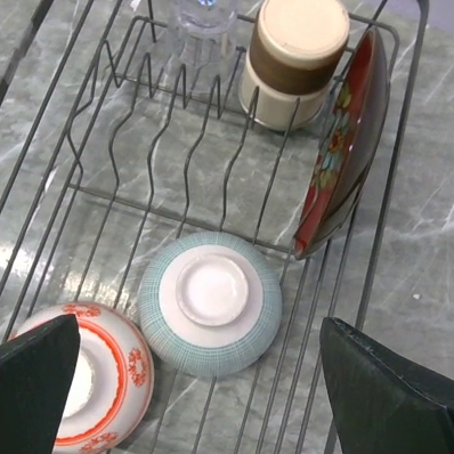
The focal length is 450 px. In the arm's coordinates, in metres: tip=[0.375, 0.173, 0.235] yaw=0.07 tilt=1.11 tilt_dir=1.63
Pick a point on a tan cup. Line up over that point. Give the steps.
Tan cup: pixel (299, 34)
Going straight down, the gripper lands at: (200, 353)
Offset right in the picture: about 0.066 m
Offset up in the picture: about 0.213 m
Picture right, in the arm's axes = (cos(yaw), sin(yaw)) = (cos(0.07), sin(0.07)) = (0.998, 0.070)
Picture up, in the arm's axes = (-sin(yaw), cos(yaw)) = (-0.070, 0.998)
Move = offset right * picture right + offset up * picture up = 0.066 * (0.998, 0.070) + 0.213 * (-0.070, 0.998) = (0.051, 0.217) m
New position = tip + move = (0.375, 0.173) + (0.051, 0.217) = (0.426, 0.390) m
Length of the move = sqrt(0.051^2 + 0.217^2) = 0.223 m
Already lined up (within 0.02 m)? 0.223 >= 0.02, so no
